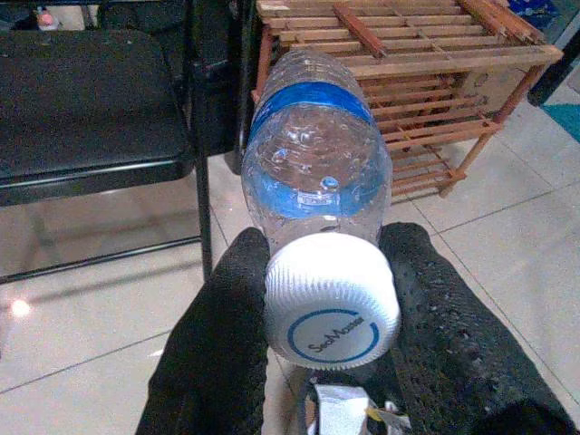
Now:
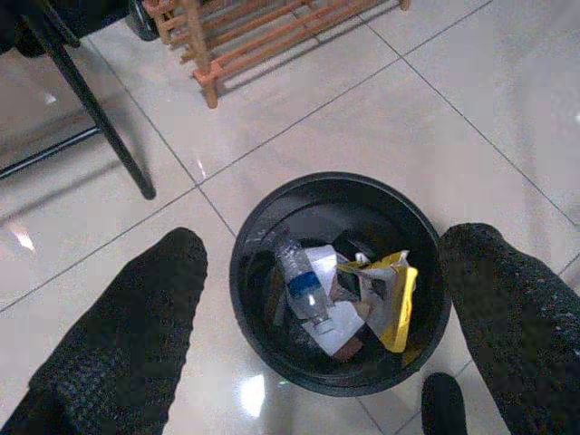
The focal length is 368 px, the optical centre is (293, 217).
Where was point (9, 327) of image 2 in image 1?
[50, 393]
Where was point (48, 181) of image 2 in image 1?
[128, 266]
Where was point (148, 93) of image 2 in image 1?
[228, 214]
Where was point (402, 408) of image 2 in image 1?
out of view
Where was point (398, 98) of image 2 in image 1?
hidden
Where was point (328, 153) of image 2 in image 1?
hidden
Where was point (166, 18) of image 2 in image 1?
hidden
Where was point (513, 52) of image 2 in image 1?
[529, 250]
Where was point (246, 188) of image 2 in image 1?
hidden
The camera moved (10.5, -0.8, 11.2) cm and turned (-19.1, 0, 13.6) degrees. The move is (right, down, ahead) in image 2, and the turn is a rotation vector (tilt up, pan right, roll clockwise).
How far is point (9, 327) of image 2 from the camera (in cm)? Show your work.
In image 1: (50, 393)
Lens distortion: small
Corrected for the turn = (50, 393) rotated by (19.1, 0, -13.6) degrees = (107, 304)
Disparity in x = 107 - 9 = 98 px
Pixels from centre = 107 - 293 = -186 px
Depth = (focal length * move right - pixels from centre * move ahead) / disparity = (368 * 10.5 - (-186) * 11.2) / 98 = (3864 - (-2083.2)) / 98 = 5947.2 / 98 = 60.7 cm
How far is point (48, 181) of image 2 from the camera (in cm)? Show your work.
In image 1: (128, 266)
Lens distortion: small
Corrected for the turn = (128, 266) rotated by (19.1, 0, -13.6) degrees = (130, 181)
Disparity in x = 130 - 48 = 82 px
Pixels from centre = 130 - 293 = -163 px
Depth = (focal length * move right - pixels from centre * move ahead) / disparity = (368 * 10.5 - (-163) * 11.2) / 82 = (3864 - (-1825.6)) / 82 = 5689.6 / 82 = 69.4 cm
